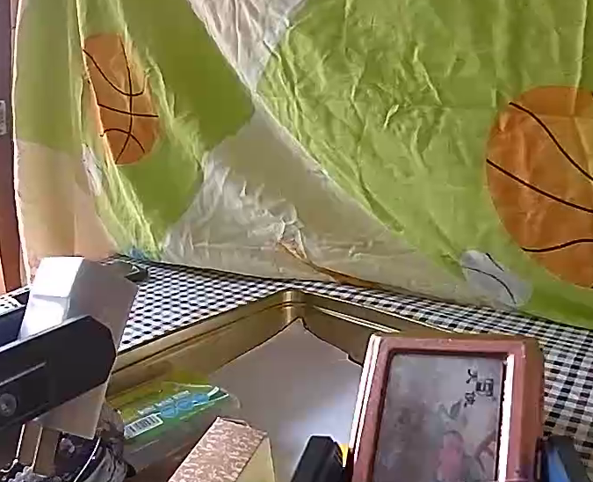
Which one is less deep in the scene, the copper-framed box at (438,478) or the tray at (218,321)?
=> the copper-framed box
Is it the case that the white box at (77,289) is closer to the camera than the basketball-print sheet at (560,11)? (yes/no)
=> yes
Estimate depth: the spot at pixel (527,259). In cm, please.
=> ~41.0 cm
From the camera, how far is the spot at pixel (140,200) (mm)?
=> ~618 mm
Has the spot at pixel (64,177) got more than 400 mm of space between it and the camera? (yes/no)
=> yes
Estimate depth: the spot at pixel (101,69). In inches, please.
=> ~24.4 in
